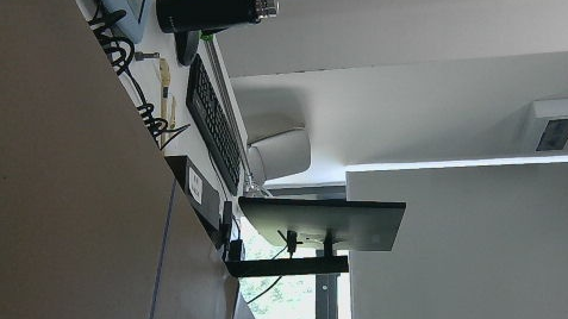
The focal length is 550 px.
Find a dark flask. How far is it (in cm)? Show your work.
Pixel: (214, 10)
Edges: (158, 15), (276, 2)
Size in pixels = sqrt((276 - 158)**2 + (15 - 2)**2) = 119 px
Actual size ~ 22.5 cm
Depth = focal length * actual size / size in pixels = 550 * 22.5 / 119 = 104.0 cm
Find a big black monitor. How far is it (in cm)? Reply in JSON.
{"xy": [329, 226], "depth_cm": 117.1}
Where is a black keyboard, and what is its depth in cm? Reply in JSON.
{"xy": [204, 107], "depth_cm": 127.4}
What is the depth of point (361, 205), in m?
1.026
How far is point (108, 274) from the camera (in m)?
0.589
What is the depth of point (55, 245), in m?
0.487
